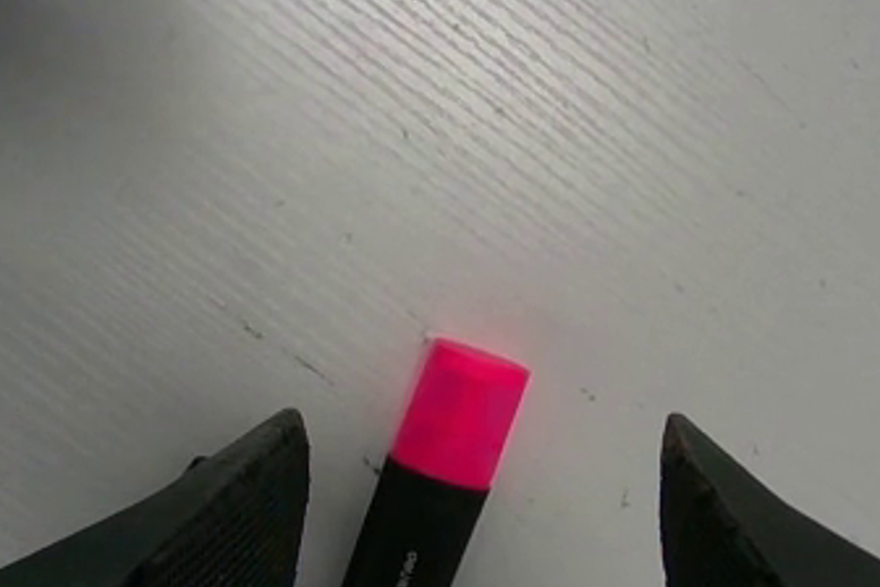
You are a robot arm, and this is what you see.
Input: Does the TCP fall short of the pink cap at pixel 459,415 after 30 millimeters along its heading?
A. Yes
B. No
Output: A
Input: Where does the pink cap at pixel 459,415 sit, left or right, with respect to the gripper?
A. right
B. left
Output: B
